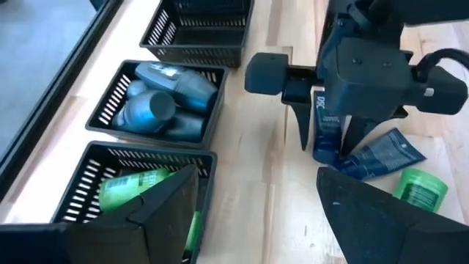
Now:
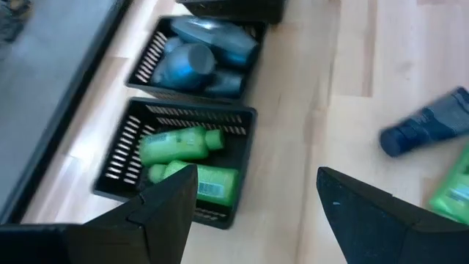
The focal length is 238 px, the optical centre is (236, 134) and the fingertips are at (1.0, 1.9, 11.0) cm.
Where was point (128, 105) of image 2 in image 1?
[89, 149]
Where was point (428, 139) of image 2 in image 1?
[366, 175]
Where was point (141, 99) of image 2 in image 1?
[102, 143]
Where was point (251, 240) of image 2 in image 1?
out of view
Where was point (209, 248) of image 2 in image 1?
out of view
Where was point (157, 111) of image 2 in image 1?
[119, 154]
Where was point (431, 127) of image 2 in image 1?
[370, 163]
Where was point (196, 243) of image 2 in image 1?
out of view
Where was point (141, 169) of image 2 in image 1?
[101, 214]
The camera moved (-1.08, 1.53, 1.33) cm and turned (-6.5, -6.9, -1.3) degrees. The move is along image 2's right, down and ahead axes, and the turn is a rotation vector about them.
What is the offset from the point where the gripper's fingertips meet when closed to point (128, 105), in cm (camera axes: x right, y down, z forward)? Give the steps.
Match in image 1: (89, 149)
Lens distortion: small
Corrected for the turn = (89, 149) rotated by (6.5, 6.9, 1.3) degrees = (126, 119)
Shift in y = 119 - 105 = 14 px
Pixels from centre = 119 - 134 = -15 px
Depth = (focal length · move down - pixels from centre · move ahead) / shift = (238 · 1.53 - (-15) · 1.33) / 14 = (364.14 - (-19.95)) / 14 = 384.09 / 14 = 27.4 cm
Right of the camera = (x - centre x) · depth / focal length = (128 - 236) · 27.4 / 238 = -12.4 cm
Down from the camera = (y - centre y) · depth / focal length = (105 - 134) · 27.4 / 238 = -3.3 cm
From the fingertips = (right, down, depth) - fingertips = (-12.4, -3.3, 27.4) - (1.0, 1.9, 11.0) = (-13.4, -5.2, 16.4) cm
Between the fingers? no
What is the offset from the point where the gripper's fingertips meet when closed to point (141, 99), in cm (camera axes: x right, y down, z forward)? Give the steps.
Match in image 1: (102, 143)
Lens distortion: small
Corrected for the turn = (102, 143) rotated by (6.5, 6.9, 1.3) degrees = (137, 114)
Shift in y = 114 - 99 = 15 px
Pixels from centre = 114 - 134 = -20 px
Depth = (focal length · move down - pixels from centre · move ahead) / shift = (238 · 1.53 - (-20) · 1.33) / 15 = (364.14 - (-26.6)) / 15 = 390.74 / 15 = 26.0 cm
Right of the camera = (x - centre x) · depth / focal length = (141 - 236) · 26.0 / 238 = -10.4 cm
Down from the camera = (y - centre y) · depth / focal length = (99 - 134) · 26.0 / 238 = -3.8 cm
From the fingertips = (right, down, depth) - fingertips = (-10.4, -3.8, 26.0) - (1.0, 1.9, 11.0) = (-11.4, -5.7, 15.0) cm
Between the fingers? no
